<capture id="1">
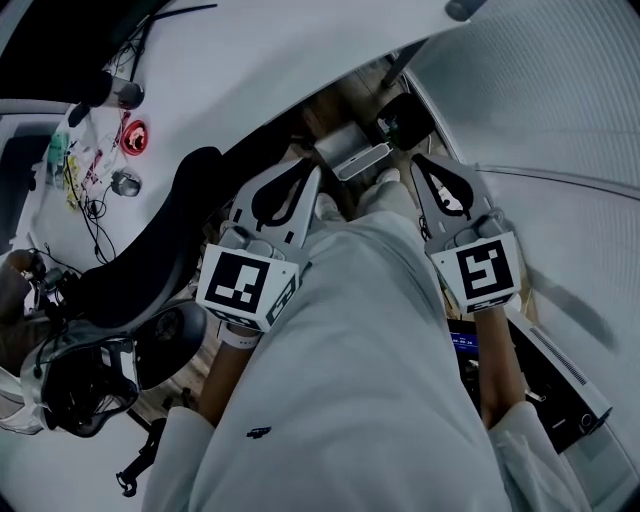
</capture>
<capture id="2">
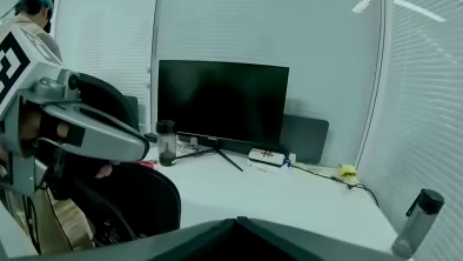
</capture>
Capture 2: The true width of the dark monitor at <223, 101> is 33.7 cm.
